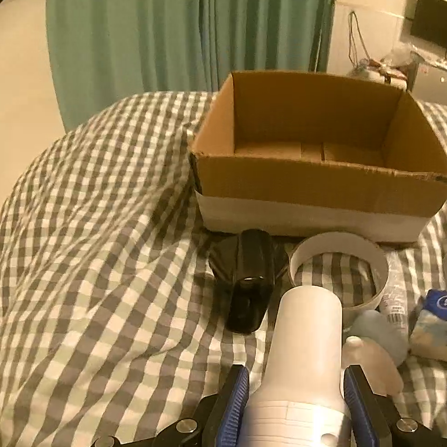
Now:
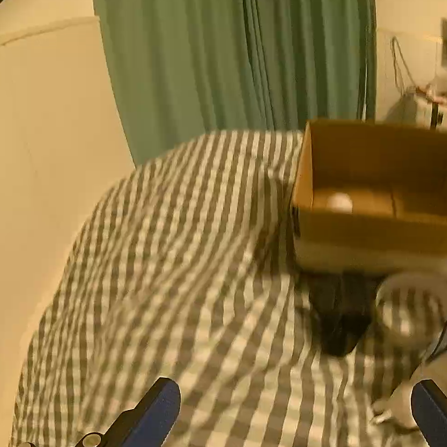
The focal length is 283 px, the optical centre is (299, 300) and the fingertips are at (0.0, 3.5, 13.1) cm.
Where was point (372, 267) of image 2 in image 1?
[290, 226]
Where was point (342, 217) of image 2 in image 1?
[250, 164]
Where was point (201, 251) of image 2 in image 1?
[103, 218]
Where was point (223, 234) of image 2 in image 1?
[128, 198]
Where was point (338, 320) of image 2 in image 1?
[233, 288]
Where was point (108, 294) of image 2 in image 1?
[15, 274]
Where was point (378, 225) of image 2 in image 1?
[296, 174]
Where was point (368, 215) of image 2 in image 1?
[284, 162]
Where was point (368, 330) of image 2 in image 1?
[281, 302]
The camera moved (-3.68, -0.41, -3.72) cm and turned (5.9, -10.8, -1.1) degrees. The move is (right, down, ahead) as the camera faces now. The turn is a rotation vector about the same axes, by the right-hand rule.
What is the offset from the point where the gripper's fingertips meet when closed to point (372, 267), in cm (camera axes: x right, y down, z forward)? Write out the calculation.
Same point in image 1: (290, 226)
Lens distortion: too large to triangulate
Depth by eye ≈ 28.4 cm
Right of the camera ≈ 7.6 cm
Down from the camera ≈ -3.4 cm
Offset = (right, down, depth) − fingertips = (7.6, -3.4, 28.4) − (0.0, 3.5, 13.1) = (7.6, -6.9, 15.3) cm
Is that point where the fingertips would close? no
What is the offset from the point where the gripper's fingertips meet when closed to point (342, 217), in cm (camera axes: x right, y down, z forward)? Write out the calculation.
Same point in image 1: (250, 164)
Lens distortion: too large to triangulate
Depth by eye ≈ 23.8 cm
Right of the camera ≈ 3.7 cm
Down from the camera ≈ -7.3 cm
Offset = (right, down, depth) − fingertips = (3.7, -7.3, 23.8) − (0.0, 3.5, 13.1) = (3.7, -10.8, 10.7) cm
Is that point where the fingertips would close? no
